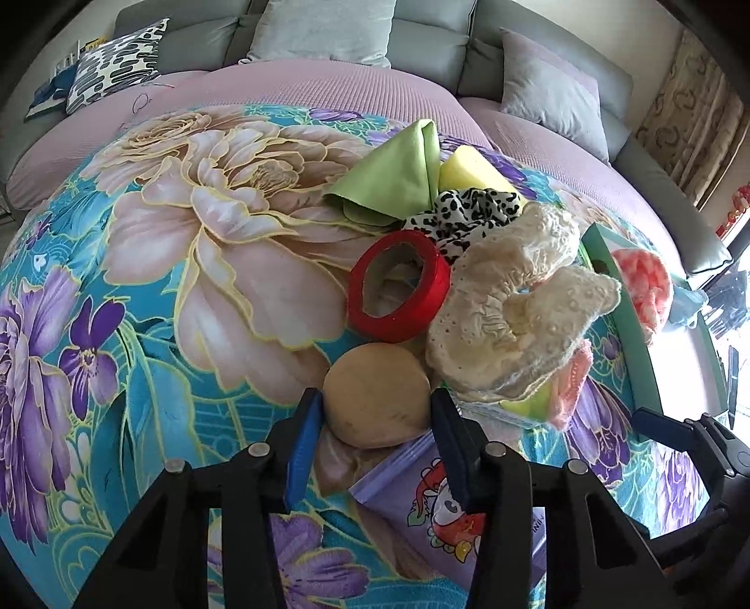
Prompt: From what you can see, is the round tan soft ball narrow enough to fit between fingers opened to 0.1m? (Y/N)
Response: Y

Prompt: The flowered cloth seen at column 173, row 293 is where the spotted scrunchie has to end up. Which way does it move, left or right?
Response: Left

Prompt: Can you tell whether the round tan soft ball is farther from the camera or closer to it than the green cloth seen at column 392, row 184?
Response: Closer

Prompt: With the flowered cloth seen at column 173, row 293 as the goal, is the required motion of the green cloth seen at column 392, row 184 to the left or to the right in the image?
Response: Left

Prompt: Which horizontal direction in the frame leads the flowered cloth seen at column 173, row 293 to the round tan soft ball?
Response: Right

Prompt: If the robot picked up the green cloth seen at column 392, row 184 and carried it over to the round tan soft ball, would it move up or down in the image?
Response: Down

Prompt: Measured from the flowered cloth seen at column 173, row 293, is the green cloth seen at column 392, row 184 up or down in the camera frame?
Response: Up

